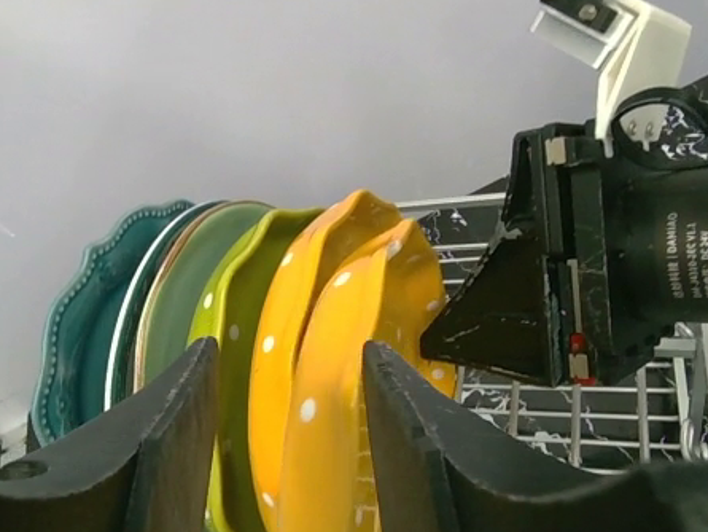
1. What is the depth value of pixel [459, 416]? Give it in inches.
Looks like 3.9 in.
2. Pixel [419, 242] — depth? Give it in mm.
Maybe 291 mm.
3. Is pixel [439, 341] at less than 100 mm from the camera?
No
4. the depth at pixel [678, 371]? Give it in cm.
48.5 cm.
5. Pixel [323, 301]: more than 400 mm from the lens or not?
No
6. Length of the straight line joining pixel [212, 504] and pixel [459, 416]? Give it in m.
About 0.174 m.
